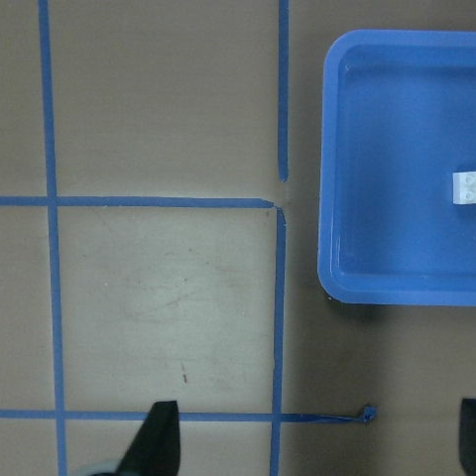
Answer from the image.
[request] The gripper tips — how far from the white block at column 472, row 185 (millimeters)? Just the number.
[reply] 371
[request] Going 600 millimeters along the direction the fingers point: short of the tray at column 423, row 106 still? (Y/N)
[reply] N.
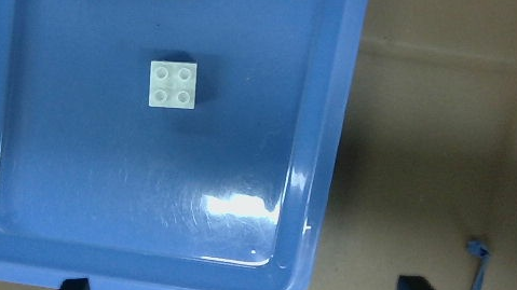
[request] The gripper tips — how far from the white block (millimeters)? Just the number.
[reply] 204
